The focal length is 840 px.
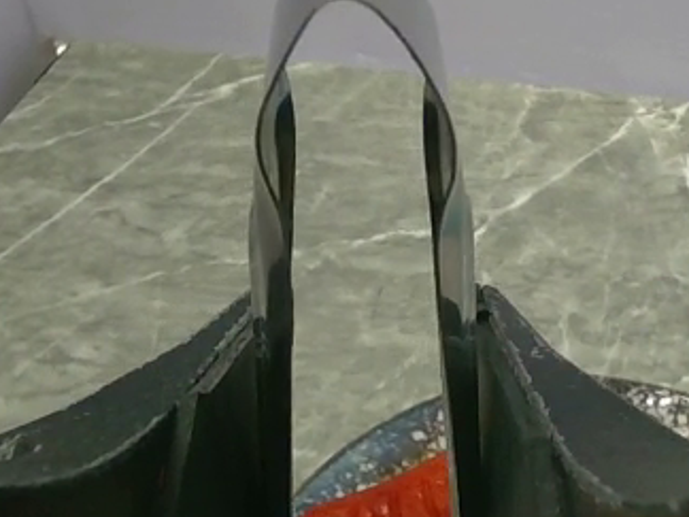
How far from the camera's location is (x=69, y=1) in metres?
0.62

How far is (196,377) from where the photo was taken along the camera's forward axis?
3.96 inches

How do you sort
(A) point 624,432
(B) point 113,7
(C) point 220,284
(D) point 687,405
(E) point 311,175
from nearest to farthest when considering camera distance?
(A) point 624,432, (D) point 687,405, (C) point 220,284, (E) point 311,175, (B) point 113,7

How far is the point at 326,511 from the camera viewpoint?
1.055 feet

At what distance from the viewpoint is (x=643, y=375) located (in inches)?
15.52

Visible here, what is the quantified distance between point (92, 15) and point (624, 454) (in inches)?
24.47

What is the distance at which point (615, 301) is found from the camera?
1.398 feet

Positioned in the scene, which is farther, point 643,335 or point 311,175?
point 311,175

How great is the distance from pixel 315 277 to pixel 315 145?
0.367ft

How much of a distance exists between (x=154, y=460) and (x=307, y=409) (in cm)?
32.2

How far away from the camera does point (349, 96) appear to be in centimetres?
56.3

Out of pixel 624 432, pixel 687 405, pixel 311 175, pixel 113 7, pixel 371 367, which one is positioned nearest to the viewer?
pixel 624 432

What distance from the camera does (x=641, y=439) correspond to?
7.9cm

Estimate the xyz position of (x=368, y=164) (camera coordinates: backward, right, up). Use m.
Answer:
(-0.512, 0.016, 0.058)

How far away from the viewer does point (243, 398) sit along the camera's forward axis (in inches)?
4.32

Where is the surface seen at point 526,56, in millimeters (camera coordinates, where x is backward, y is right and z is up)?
(-553, 124, 138)

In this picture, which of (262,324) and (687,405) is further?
(687,405)

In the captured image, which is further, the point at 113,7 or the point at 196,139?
the point at 113,7

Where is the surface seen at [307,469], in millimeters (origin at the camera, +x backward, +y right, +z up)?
(-374, -16, -92)

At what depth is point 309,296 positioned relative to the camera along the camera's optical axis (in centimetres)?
44.2

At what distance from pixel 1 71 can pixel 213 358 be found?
0.57m

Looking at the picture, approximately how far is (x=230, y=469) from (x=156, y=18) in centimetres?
55.8

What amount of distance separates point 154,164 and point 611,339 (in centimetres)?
29.2
